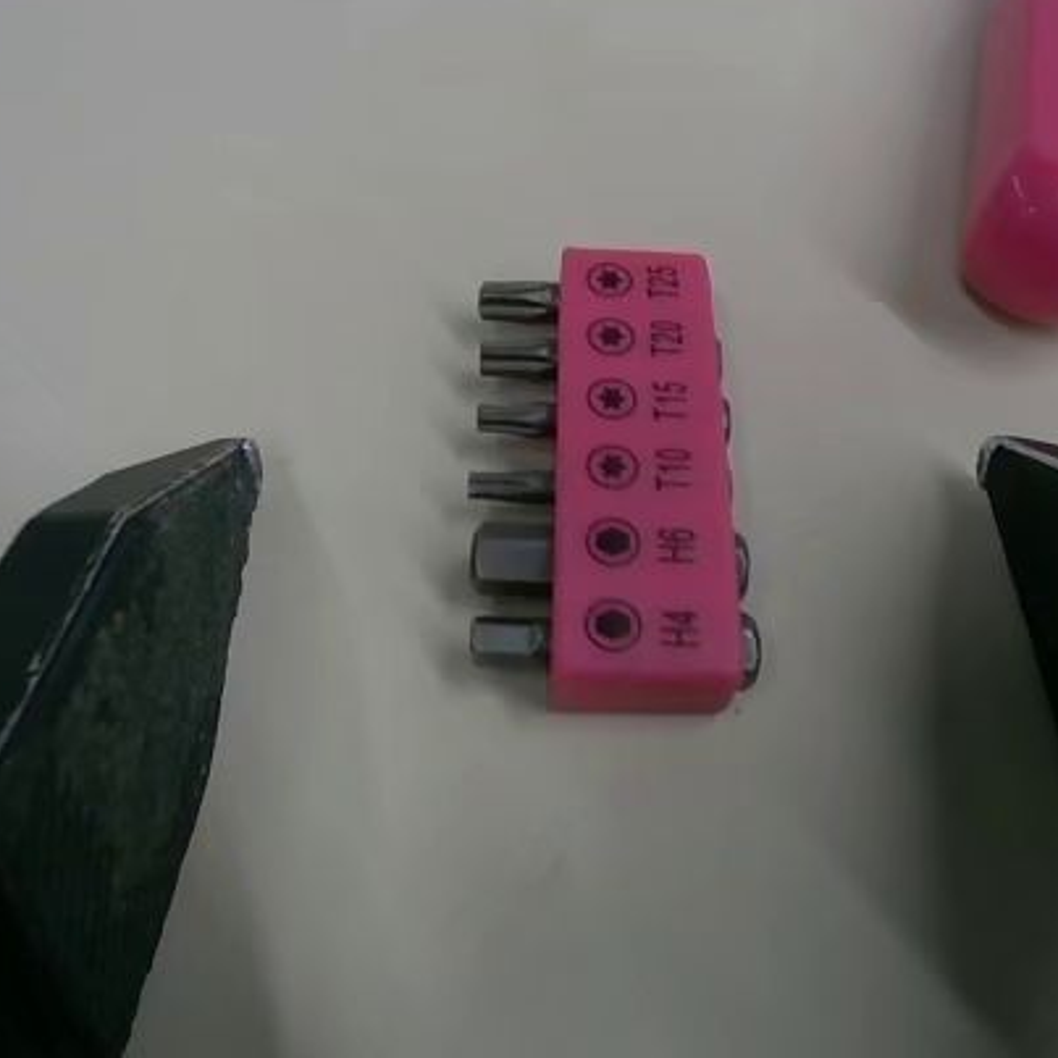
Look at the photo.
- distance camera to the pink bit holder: 9 cm
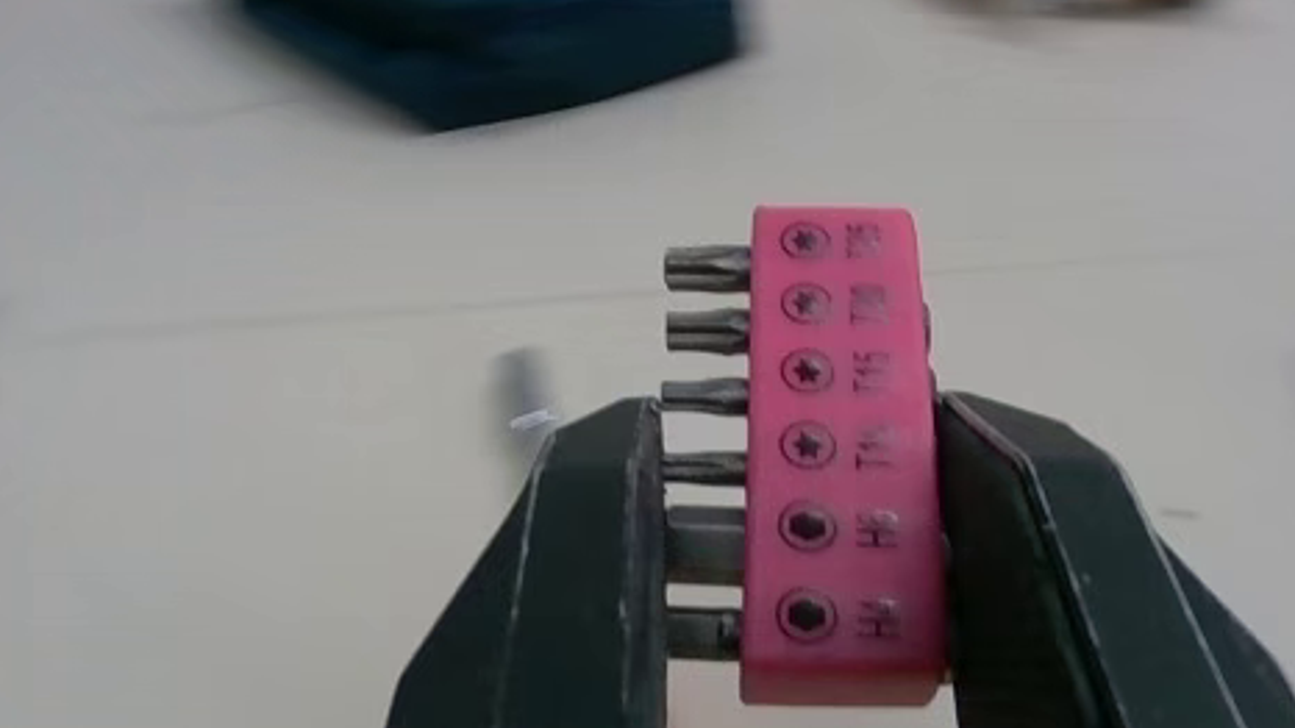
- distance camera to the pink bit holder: 9 cm
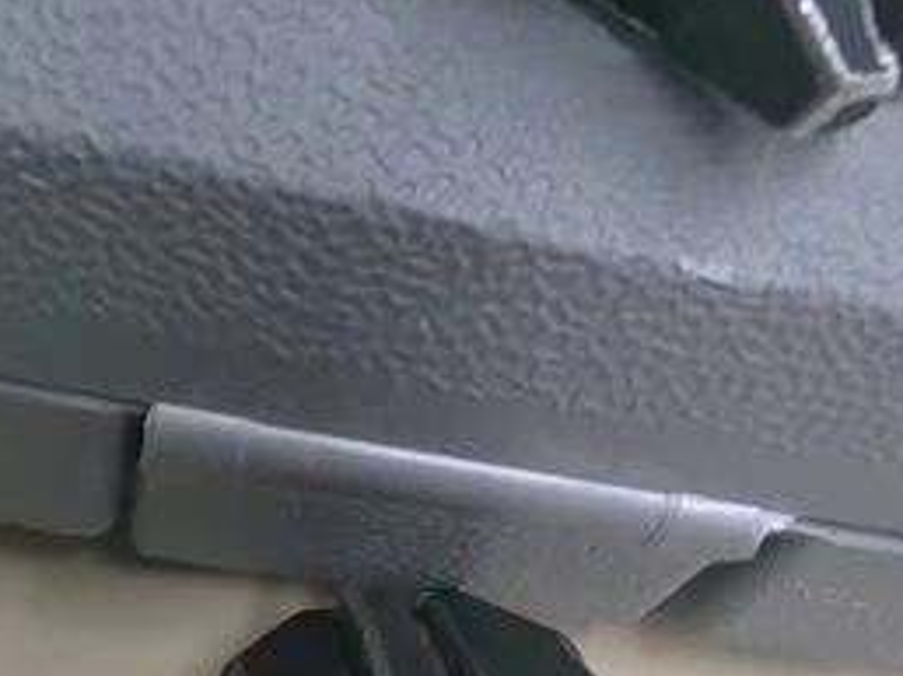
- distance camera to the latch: 9 cm
